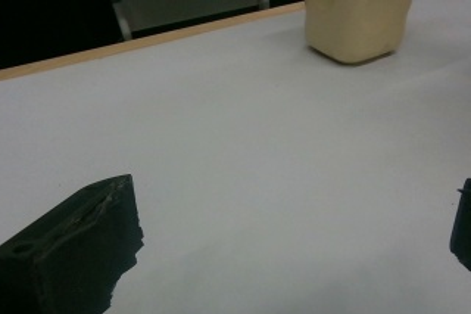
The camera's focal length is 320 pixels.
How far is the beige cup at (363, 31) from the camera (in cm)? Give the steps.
Real size ≈ 9.7 cm
Opposite edges: (305, 31), (404, 31)
Apparent size = 404 - 305 = 99 px
Distance from the camera = focal length × real size / apparent size = 320 × 9.7 / 99 = 31.4 cm
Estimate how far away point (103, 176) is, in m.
0.21
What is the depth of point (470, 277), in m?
0.15
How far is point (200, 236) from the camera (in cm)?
17.5
